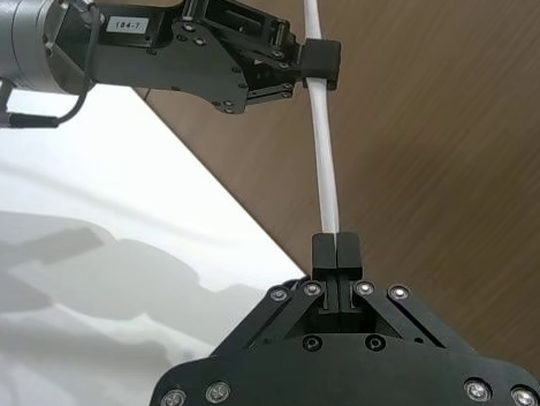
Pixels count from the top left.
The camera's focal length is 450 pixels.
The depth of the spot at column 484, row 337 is 47.1 centimetres.
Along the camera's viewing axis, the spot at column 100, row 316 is 40.7 centimetres out.
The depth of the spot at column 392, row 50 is 50.3 centimetres.
